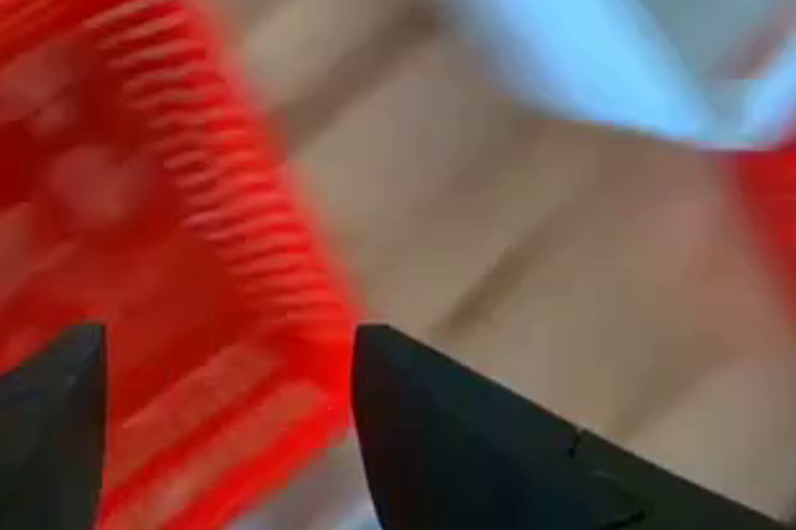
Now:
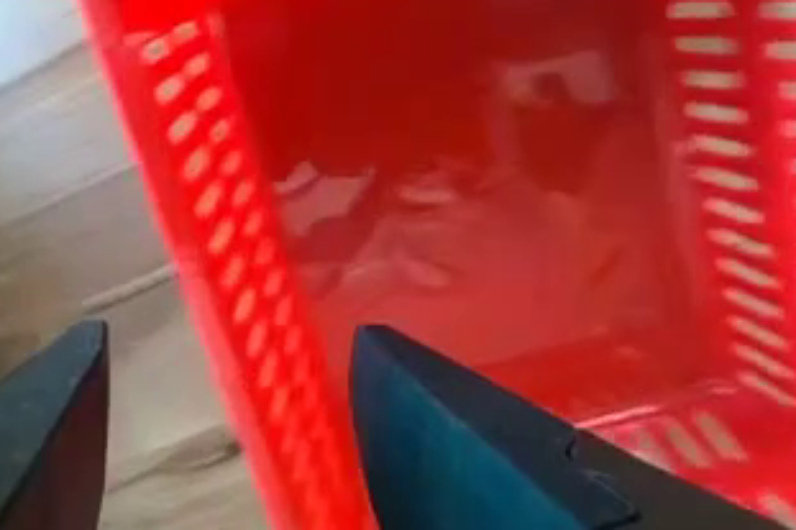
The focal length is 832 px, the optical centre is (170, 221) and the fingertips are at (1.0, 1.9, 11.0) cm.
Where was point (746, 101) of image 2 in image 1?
[195, 145]
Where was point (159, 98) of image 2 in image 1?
out of view
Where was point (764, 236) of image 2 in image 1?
[235, 223]
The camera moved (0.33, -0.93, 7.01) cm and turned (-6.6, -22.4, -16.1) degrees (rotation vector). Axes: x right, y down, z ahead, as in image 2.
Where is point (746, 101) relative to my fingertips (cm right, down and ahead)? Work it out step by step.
In image 1: (195, 145)
Lens distortion: small
Corrected for the turn = (195, 145) rotated by (6.6, 22.4, 16.1) degrees = (580, 95)
Shift in x = 580 - 746 = -166 px
Pixels from centre = 580 - 170 = 410 px
Depth = (focal length × move right - pixels from centre × move ahead) / shift = (832 × 0.33 - 410 × 7.01) / (-166) = (274.56 - 2874.1) / (-166) = -2599.54 / (-166) = 15.7 cm
Right of the camera = (x - centre x) × depth / focal length = (746 - 170) × 15.7 / 832 = 10.9 cm
Down from the camera = (y - centre y) × depth / focal length = (101 - 221) × 15.7 / 832 = -2.3 cm
From the fingertips = (right, down, depth) - fingertips = (10.9, -2.3, 15.7) - (1.0, 1.9, 11.0) = (9.9, -4.2, 4.7) cm
Is that point where the fingertips would close? no
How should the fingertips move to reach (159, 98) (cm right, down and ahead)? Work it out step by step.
In image 1: out of view, so can't triangulate
Depth ≈ 14.2 cm
Right of the camera = (x - centre x) × depth / focal length = (159 - 170) × 14.2 / 832 = -0.2 cm
Down from the camera = (y - centre y) × depth / focal length = (98 - 221) × 14.2 / 832 = -2.1 cm
From the fingertips = (right, down, depth) - fingertips = (-0.2, -2.1, 14.2) - (1.0, 1.9, 11.0) = (-1.2, -4.0, 3.2) cm
Is that point where the fingertips would close? no
